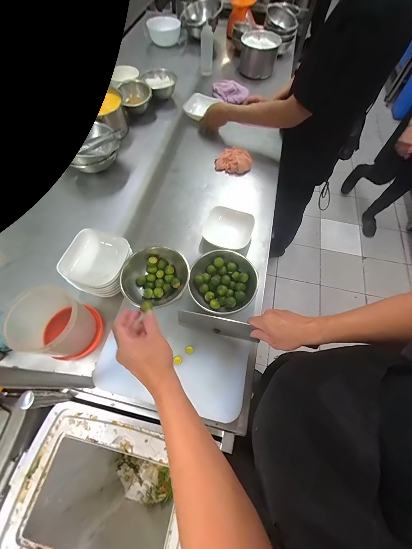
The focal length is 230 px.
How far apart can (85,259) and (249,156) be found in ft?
2.237

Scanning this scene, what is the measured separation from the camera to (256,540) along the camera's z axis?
9.89 inches

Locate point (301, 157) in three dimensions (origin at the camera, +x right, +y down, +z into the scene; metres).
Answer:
(0.435, -0.533, 1.027)

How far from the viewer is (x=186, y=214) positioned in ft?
2.553

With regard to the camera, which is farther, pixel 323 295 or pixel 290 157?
pixel 323 295

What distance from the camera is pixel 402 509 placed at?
156 mm

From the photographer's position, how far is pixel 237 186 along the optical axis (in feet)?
2.804

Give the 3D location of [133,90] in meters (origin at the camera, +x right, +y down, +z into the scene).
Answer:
(-0.311, -0.785, 0.965)

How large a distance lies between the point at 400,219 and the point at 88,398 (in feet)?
7.465

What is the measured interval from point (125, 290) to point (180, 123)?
31.05 inches

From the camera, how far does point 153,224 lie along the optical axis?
2.426ft

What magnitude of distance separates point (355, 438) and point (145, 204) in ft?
2.450

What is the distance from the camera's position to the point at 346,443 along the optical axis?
0.207m

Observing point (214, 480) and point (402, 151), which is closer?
point (214, 480)

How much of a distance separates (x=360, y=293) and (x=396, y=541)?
1.693 m

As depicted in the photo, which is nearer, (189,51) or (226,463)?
(226,463)

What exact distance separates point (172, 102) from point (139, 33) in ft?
2.102

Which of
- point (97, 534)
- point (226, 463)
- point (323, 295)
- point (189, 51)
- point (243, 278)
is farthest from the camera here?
point (323, 295)

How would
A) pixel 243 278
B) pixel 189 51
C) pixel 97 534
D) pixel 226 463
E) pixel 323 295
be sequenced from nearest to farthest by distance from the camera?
pixel 226 463, pixel 243 278, pixel 97 534, pixel 189 51, pixel 323 295

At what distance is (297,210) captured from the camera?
51.95 inches

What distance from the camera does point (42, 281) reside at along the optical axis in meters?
0.645

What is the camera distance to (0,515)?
549mm

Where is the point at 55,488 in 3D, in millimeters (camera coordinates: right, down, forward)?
(-496, 703, 744)
